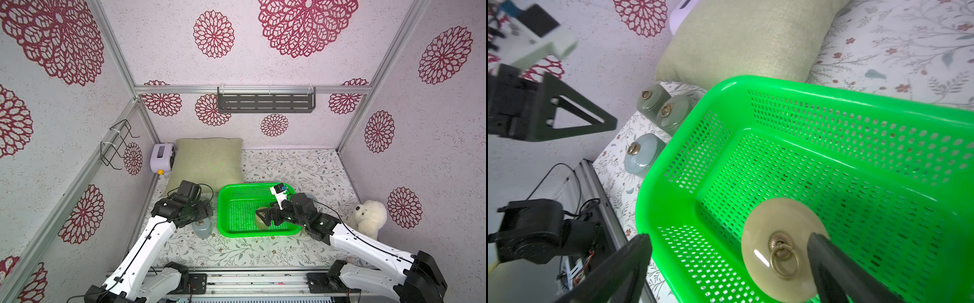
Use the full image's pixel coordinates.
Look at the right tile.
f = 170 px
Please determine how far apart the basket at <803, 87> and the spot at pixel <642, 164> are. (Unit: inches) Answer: Straight line: 11.3 inches.
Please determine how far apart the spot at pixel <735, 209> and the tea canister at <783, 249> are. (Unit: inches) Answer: Straight line: 5.5 inches.
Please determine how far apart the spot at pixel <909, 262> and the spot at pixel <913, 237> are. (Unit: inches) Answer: Straight line: 1.0 inches.
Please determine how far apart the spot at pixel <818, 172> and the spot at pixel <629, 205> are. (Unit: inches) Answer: Straight line: 16.0 inches.
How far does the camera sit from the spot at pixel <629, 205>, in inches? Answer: The camera is 15.6 inches from the spot at pixel <629, 205>.
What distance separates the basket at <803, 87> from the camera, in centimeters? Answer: 21.8 centimeters or so.
